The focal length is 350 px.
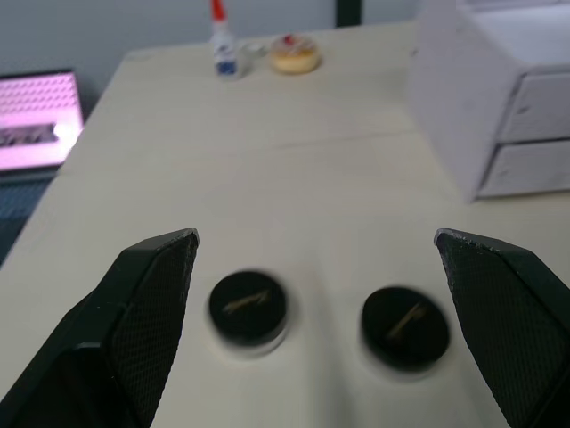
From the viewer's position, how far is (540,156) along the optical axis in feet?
0.89

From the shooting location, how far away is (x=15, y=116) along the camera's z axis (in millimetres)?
798

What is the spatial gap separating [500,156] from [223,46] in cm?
39.6

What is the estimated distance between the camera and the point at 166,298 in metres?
0.08

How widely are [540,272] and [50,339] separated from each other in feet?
0.29

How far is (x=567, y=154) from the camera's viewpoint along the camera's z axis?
0.27m

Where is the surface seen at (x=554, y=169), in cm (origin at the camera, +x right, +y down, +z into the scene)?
(21.9, -3.4, 27.9)

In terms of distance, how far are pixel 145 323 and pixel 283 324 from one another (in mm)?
159

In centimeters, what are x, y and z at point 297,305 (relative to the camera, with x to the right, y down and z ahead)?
(0.9, 6.5, 24.4)

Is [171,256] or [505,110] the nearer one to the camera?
[171,256]

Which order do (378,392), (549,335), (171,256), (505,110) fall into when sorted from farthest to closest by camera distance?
(505,110) → (378,392) → (171,256) → (549,335)

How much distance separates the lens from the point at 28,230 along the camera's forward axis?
0.32m

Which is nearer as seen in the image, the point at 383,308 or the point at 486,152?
the point at 383,308

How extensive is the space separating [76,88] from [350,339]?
84.4 cm

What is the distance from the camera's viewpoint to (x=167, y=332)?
7.7cm

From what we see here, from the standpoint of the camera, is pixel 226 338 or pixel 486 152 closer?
pixel 226 338

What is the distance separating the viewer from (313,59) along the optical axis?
0.52 m

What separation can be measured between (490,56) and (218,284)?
0.832ft

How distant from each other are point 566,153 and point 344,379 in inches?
9.58

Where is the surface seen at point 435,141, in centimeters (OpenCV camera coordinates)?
(15.6, -7.2, 35.8)

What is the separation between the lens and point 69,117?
0.81 metres

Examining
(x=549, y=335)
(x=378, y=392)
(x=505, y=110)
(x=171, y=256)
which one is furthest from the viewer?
(x=505, y=110)

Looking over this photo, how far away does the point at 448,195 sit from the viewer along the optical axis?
315 mm
